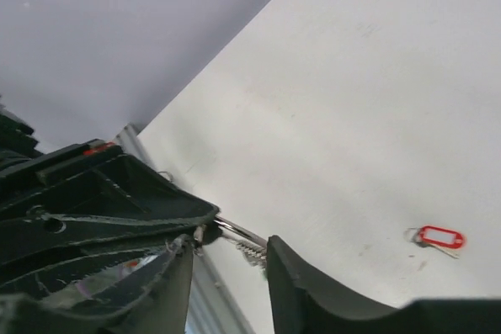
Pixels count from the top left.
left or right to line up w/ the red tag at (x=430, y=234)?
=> right
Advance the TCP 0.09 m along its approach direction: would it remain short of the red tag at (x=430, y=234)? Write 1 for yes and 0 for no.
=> 1
